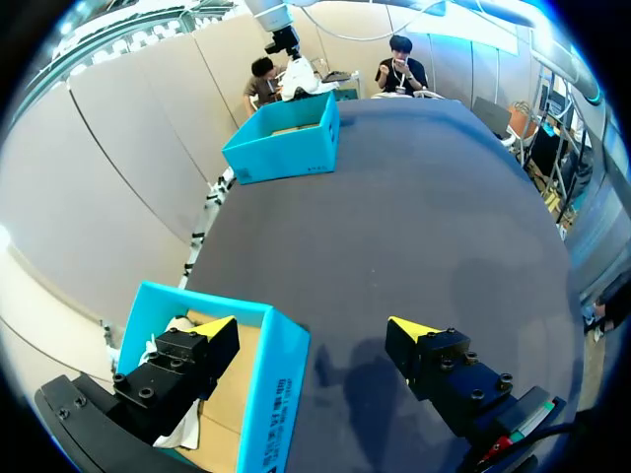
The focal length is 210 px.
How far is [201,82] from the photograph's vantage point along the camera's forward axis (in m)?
1.502

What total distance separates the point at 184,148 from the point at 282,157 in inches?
65.89

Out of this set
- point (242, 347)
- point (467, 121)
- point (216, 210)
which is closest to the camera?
point (242, 347)

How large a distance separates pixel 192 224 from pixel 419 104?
1870 millimetres

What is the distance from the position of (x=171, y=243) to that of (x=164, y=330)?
1.274 metres

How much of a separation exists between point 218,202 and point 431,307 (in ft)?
7.015

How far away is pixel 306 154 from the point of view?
50.4 cm

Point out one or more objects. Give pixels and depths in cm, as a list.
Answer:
- box wall (279, 378): 20.3 cm

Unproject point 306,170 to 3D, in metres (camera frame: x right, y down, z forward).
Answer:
(-0.021, -0.193, 0.551)

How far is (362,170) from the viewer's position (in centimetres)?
51.6

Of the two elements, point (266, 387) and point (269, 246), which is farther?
point (269, 246)

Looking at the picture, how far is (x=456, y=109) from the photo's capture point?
0.660 metres

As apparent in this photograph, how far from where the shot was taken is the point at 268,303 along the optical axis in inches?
14.45

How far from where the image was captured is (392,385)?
23.4 centimetres

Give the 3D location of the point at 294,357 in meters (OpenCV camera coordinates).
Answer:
(-0.026, 0.157, 0.250)

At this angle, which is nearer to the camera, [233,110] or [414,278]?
[414,278]

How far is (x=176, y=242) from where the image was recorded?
1.381 meters

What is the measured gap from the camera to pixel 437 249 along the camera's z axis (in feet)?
1.116
